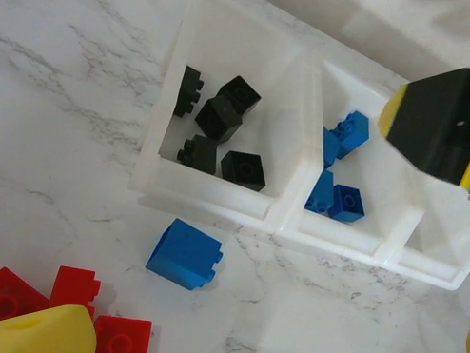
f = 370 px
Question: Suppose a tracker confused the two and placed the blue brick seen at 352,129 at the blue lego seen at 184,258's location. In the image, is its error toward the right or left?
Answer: Left

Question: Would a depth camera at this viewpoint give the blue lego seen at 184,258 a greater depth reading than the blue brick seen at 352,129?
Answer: No

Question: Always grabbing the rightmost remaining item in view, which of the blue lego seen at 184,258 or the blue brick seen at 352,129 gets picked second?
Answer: The blue lego

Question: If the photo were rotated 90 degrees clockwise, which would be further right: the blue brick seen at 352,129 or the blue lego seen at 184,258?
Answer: The blue brick

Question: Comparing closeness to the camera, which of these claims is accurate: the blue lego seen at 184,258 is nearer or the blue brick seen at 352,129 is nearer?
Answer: The blue lego is nearer

